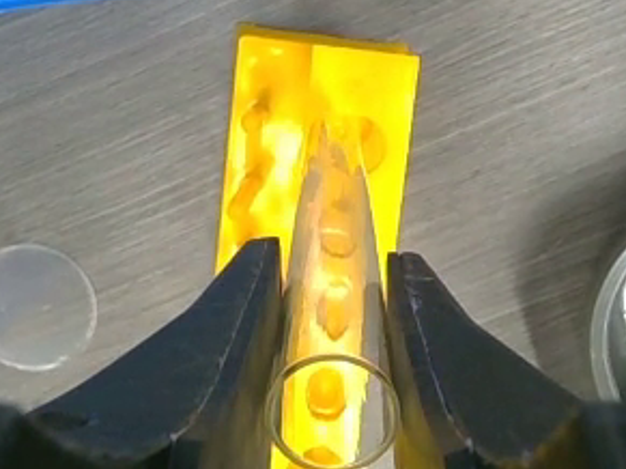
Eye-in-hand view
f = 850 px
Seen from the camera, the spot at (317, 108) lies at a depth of 12 in.
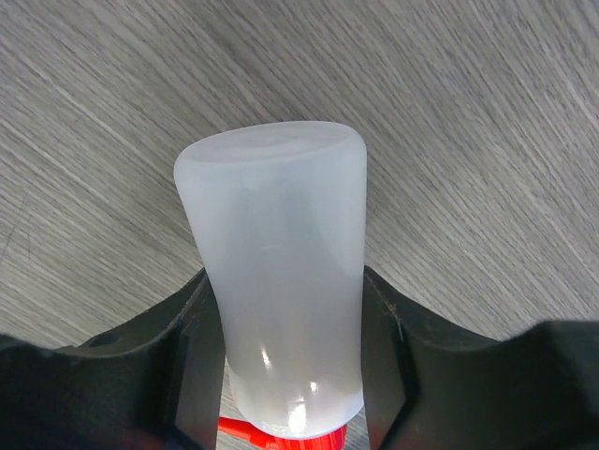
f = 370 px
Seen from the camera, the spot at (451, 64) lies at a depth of 5 in.
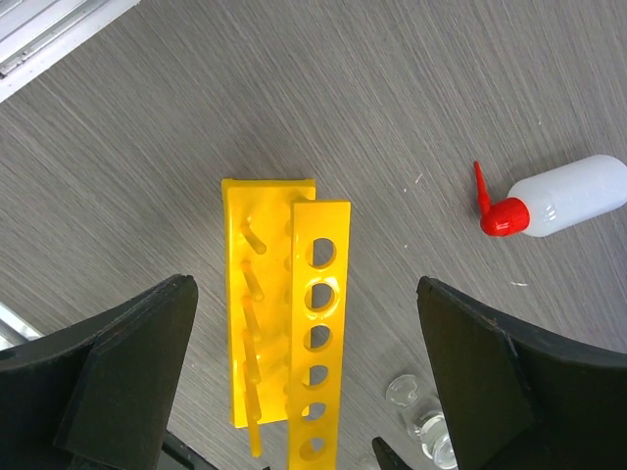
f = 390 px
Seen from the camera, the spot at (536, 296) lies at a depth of 18 in.
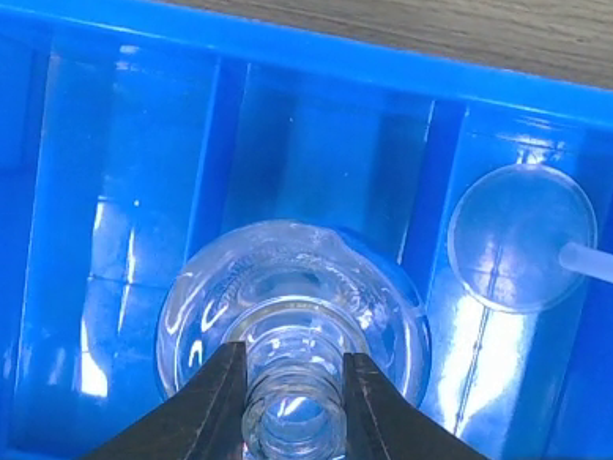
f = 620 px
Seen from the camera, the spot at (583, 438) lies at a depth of 9 in.
